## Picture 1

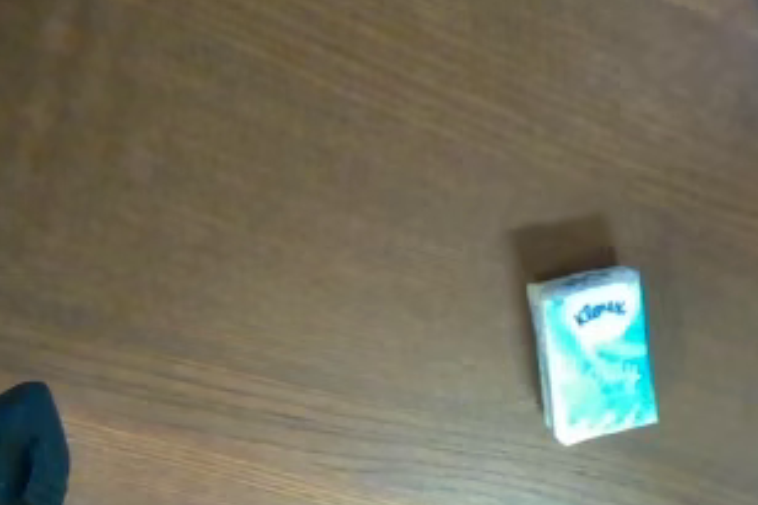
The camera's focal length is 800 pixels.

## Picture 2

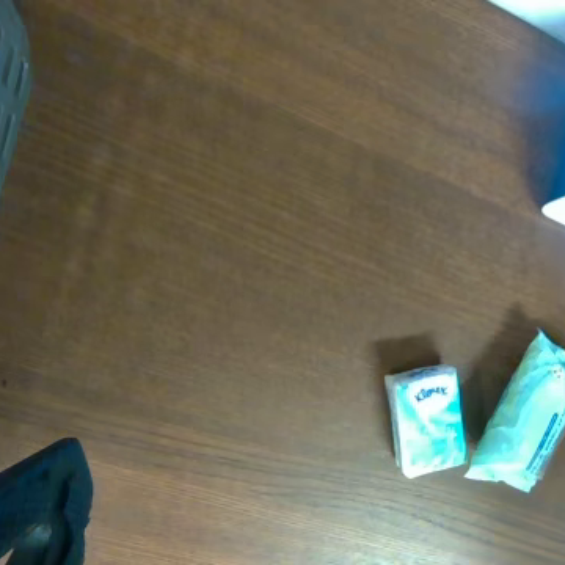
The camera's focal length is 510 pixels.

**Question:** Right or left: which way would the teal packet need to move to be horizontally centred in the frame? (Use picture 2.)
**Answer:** Left

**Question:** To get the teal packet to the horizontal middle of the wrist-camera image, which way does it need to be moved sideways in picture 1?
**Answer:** Left

